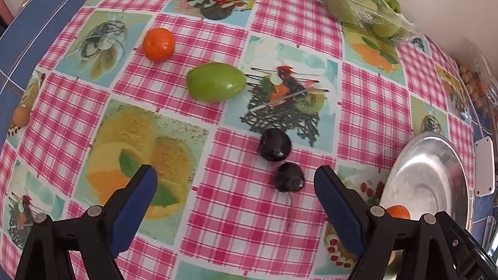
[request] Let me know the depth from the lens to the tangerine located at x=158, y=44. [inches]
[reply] approximately 7.9 in
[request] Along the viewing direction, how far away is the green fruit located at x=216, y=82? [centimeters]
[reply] approximately 18.5 cm
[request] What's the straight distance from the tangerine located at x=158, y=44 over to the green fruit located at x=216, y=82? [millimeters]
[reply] approximately 78 mm
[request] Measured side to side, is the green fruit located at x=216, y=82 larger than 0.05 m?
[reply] no
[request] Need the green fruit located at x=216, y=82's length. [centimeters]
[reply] approximately 5.5 cm
